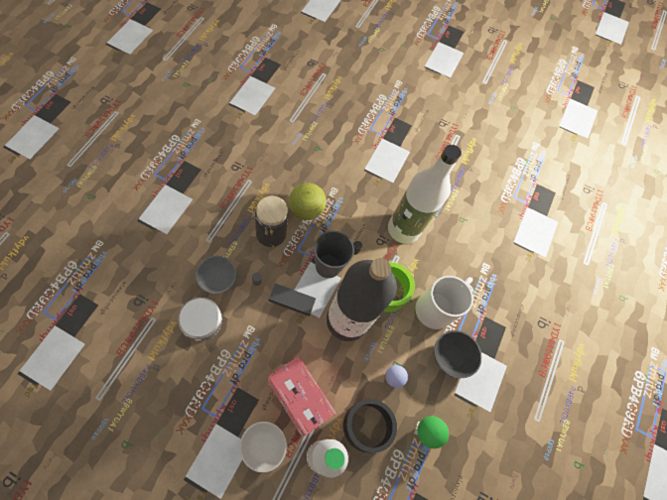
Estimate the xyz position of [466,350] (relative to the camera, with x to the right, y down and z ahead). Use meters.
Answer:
(0.271, 0.206, 0.986)

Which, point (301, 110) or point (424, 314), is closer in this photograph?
point (424, 314)

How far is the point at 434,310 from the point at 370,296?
0.239m

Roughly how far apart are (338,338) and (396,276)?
0.189 metres

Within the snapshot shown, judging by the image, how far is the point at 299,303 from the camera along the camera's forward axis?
0.968m

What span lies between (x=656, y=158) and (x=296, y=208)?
3.103ft

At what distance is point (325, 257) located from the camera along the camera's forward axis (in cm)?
103.2

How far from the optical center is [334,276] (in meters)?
1.012

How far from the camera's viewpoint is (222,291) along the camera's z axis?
94.9 centimetres

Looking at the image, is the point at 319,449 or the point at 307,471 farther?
the point at 307,471

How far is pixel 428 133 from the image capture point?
3.968 feet

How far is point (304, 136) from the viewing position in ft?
3.797

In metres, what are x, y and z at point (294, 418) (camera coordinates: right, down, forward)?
(-0.070, 0.296, 0.821)

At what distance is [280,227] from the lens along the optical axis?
947 mm

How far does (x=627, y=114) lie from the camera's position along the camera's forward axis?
131.8 cm

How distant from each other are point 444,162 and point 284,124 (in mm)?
487
